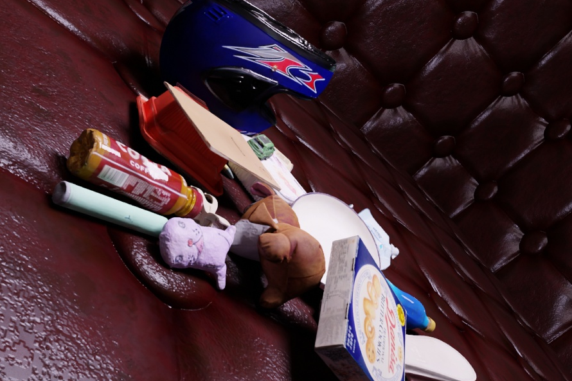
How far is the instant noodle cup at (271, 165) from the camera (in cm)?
111.9
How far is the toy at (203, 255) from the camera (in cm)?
70.9
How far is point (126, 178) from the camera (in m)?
0.69
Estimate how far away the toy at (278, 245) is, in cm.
83.2
